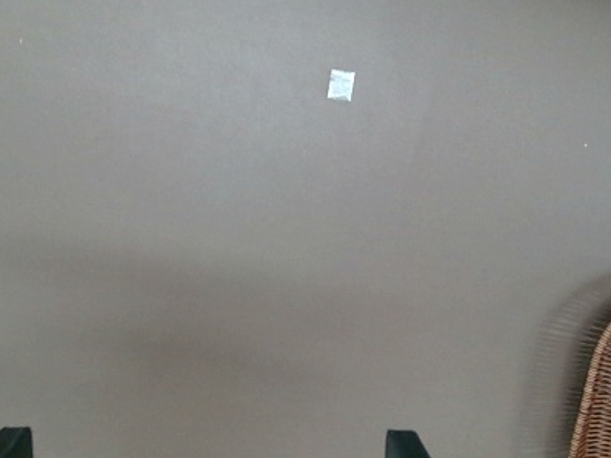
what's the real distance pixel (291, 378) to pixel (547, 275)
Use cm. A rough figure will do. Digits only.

29

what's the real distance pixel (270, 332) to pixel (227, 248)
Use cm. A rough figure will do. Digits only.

10

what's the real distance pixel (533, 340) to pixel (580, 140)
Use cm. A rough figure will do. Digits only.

21

